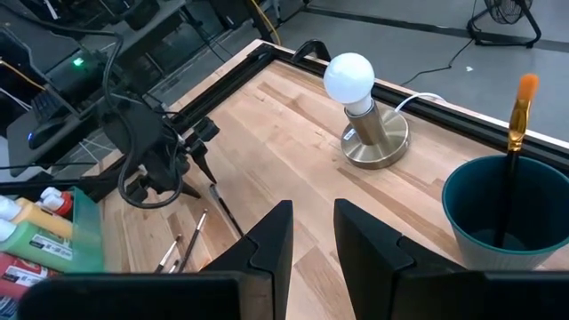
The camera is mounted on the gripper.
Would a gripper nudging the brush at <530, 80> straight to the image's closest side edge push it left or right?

right

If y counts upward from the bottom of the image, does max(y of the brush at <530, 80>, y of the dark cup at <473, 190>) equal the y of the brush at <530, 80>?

yes

